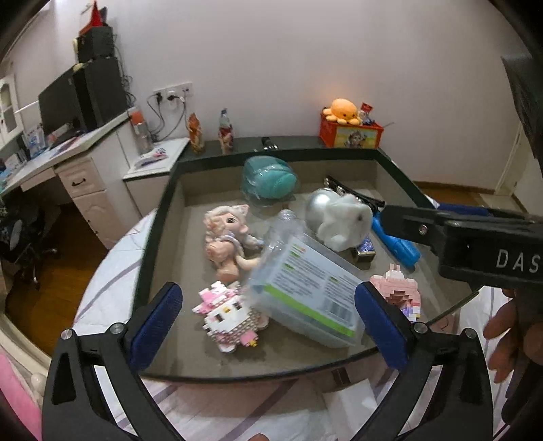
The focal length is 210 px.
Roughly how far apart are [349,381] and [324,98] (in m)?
1.283

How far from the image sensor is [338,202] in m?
0.174

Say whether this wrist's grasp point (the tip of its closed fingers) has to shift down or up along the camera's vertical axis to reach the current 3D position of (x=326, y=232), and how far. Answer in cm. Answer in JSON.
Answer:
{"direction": "up", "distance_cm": 2.7}

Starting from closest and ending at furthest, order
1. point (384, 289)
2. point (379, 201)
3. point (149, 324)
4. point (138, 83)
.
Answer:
point (149, 324) → point (384, 289) → point (379, 201) → point (138, 83)

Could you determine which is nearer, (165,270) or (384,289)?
(384,289)

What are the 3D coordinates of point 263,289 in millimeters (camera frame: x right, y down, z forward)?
(-2, 39, 120)

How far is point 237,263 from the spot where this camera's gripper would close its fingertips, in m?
0.046

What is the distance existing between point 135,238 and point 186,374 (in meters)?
0.176

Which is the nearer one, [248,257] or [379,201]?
[248,257]

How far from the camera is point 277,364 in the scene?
0.431ft

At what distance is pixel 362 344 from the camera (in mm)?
137

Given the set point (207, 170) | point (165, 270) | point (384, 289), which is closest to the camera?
point (384, 289)

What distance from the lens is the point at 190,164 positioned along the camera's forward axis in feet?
0.795

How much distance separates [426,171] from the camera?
54.39 inches

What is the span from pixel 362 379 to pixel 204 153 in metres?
1.127

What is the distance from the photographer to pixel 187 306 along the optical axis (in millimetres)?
166

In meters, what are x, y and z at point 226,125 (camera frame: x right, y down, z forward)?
(-0.197, -0.484, 0.936)

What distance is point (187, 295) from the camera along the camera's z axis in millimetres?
174

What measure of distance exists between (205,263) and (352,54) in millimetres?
1301

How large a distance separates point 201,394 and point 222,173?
24.1 cm

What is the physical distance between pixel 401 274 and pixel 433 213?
9.4cm

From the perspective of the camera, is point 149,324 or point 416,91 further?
point 416,91

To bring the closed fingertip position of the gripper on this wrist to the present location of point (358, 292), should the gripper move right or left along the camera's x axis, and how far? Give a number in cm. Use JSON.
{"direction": "right", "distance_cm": 5.1}

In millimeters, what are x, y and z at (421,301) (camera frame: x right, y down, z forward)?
(154, 77, 155)

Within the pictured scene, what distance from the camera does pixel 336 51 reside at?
0.821 m

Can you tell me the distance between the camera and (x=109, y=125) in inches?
28.86

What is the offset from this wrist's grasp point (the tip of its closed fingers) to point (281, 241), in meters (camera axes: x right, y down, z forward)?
(0.010, -0.023, 0.010)
